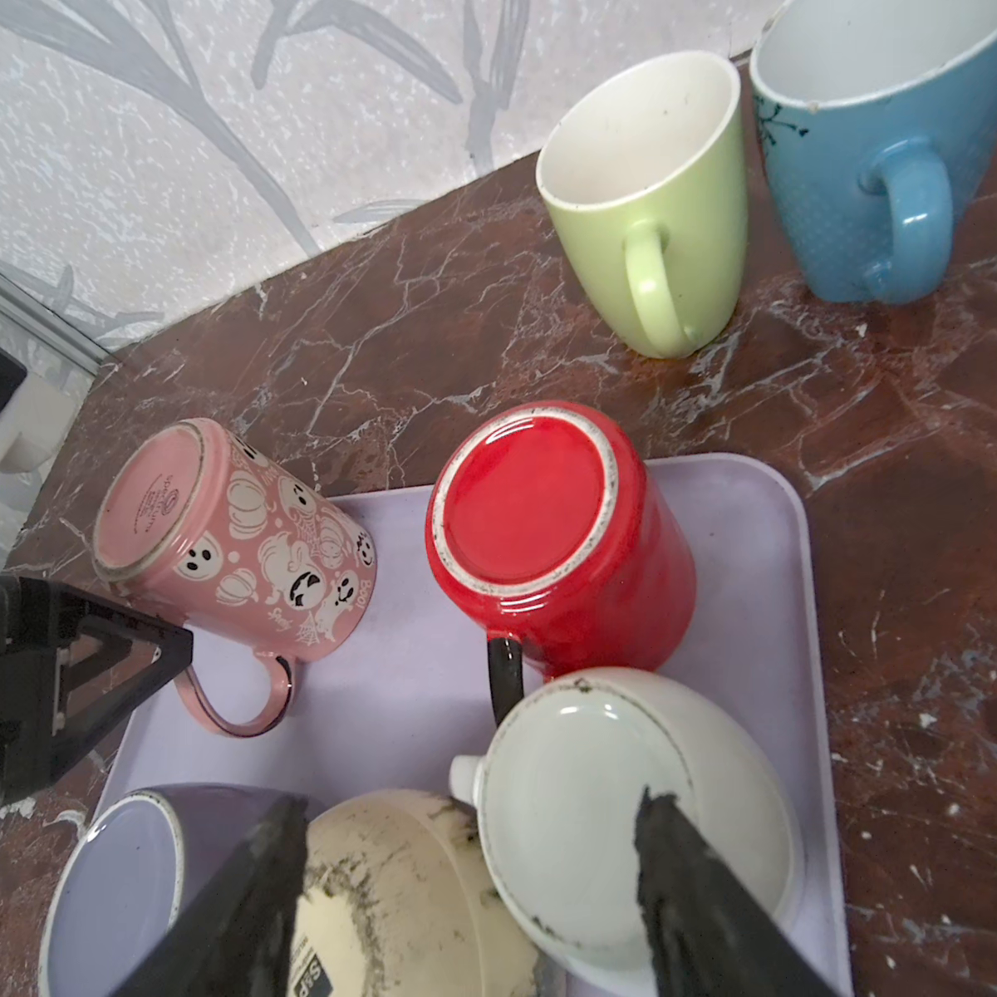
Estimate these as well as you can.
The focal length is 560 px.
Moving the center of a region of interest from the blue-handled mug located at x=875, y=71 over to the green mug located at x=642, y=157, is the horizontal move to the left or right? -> left
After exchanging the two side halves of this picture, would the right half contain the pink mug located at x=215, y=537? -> yes
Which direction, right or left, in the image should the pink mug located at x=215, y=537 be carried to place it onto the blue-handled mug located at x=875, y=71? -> right
